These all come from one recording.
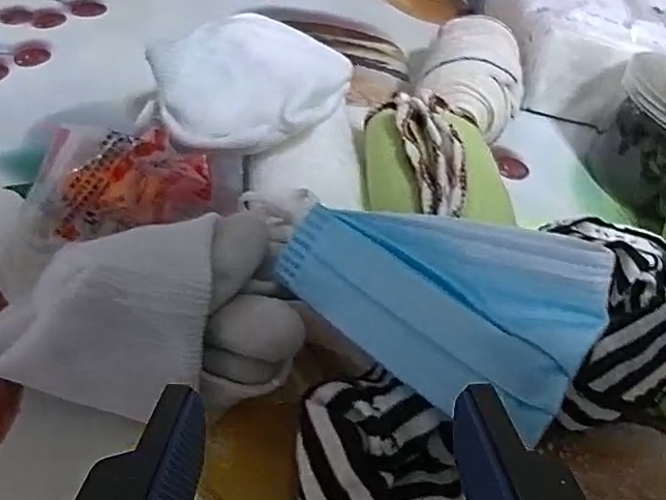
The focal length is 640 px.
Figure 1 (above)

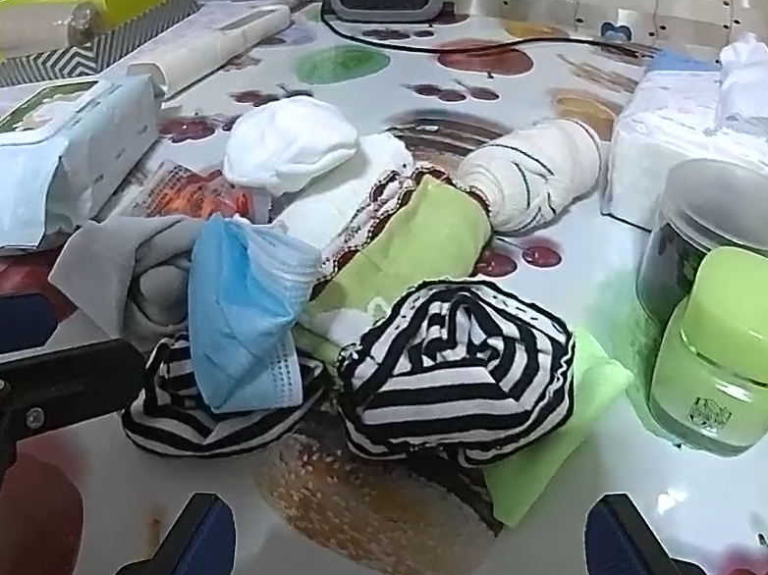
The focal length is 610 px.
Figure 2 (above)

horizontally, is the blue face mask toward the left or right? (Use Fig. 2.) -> left
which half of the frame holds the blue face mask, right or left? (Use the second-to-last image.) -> right
